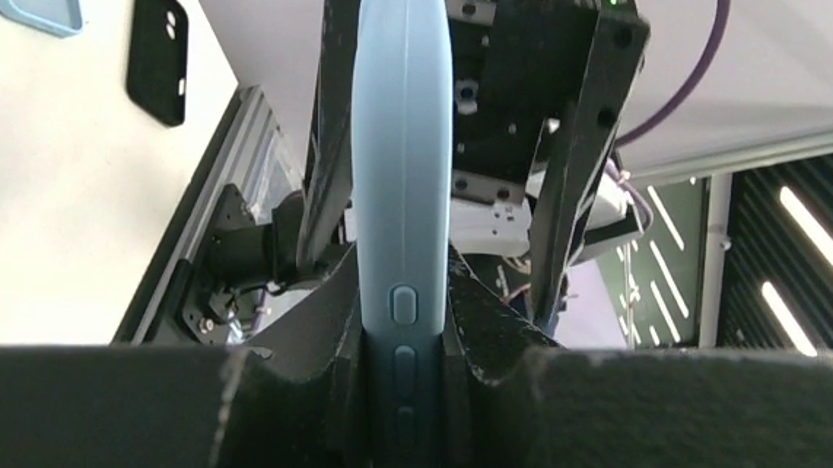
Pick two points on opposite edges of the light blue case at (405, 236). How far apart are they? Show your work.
Actual size ≈ 1.2 cm
Edges: (358, 236), (447, 236)
Size in pixels = 447 − 358 = 89 px
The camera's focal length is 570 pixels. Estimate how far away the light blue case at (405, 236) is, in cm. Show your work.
Distance from the camera = focal length × actual size / size in pixels = 570 × 1.2 / 89 = 7.7 cm
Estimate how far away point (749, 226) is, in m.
3.609
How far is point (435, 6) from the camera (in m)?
0.085
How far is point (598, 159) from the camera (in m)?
0.216
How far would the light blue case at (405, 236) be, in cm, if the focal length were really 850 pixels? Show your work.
Distance from the camera = focal length × actual size / size in pixels = 850 × 1.2 / 89 = 11.5 cm
